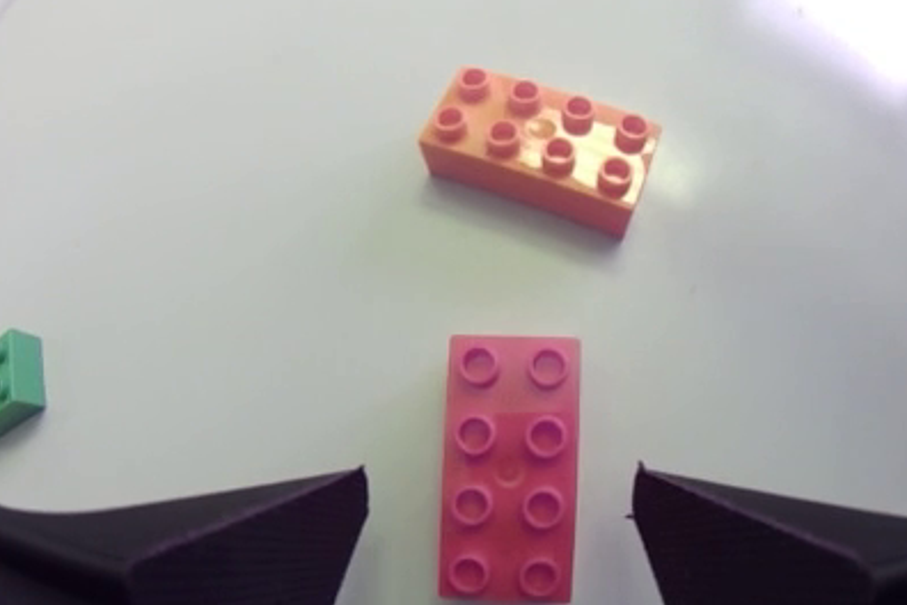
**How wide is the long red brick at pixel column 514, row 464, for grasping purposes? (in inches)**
1.2 inches

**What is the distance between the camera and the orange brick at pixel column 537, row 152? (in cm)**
13.3 centimetres

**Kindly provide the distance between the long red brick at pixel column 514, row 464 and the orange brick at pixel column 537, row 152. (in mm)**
81 millimetres

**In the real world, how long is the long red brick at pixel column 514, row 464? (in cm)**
6.2 centimetres

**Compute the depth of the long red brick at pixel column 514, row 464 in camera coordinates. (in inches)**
4.5 inches

